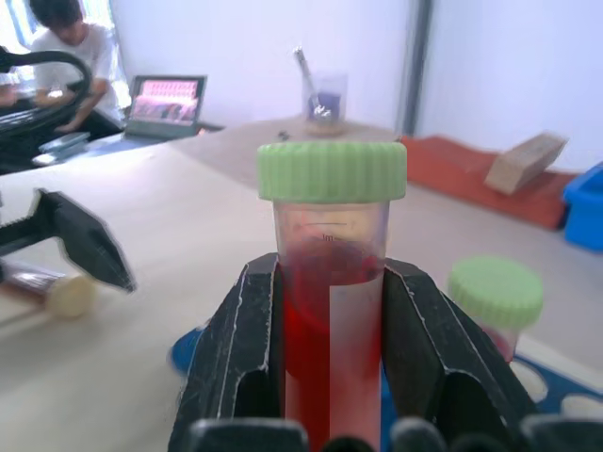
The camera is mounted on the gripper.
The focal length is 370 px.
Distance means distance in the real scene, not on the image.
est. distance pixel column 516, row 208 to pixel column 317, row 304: 0.416 meters
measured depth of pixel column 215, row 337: 0.064 meters
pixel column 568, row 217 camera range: 0.363 meters
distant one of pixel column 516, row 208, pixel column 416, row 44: pixel column 416, row 44
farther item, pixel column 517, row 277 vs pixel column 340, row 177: pixel column 517, row 277
